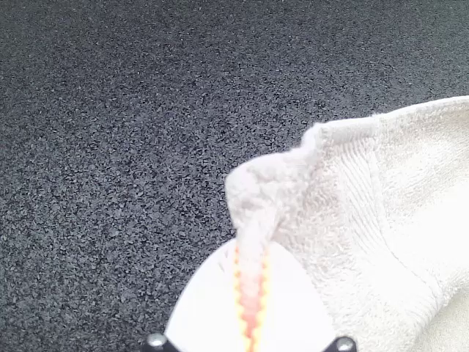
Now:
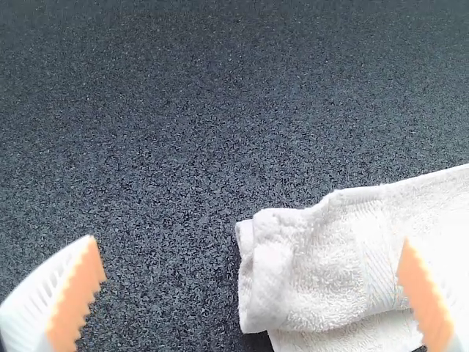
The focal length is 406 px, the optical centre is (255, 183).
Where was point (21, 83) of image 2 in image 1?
out of view
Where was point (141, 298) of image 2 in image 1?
out of view
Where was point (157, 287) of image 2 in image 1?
out of view
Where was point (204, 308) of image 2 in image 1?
out of view
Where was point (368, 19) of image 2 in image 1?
[381, 54]
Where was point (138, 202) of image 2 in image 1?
out of view
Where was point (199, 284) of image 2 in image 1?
out of view
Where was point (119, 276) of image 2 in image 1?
out of view
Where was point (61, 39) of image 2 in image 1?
out of view
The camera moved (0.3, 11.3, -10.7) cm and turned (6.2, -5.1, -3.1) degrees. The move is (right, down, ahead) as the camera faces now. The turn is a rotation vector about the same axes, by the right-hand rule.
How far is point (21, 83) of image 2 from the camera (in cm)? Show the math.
Match in image 1: out of view, so can't triangulate
Depth ≈ 28.9 cm
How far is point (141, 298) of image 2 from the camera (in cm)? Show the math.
Match in image 1: out of view, so can't triangulate
Depth ≈ 21.2 cm
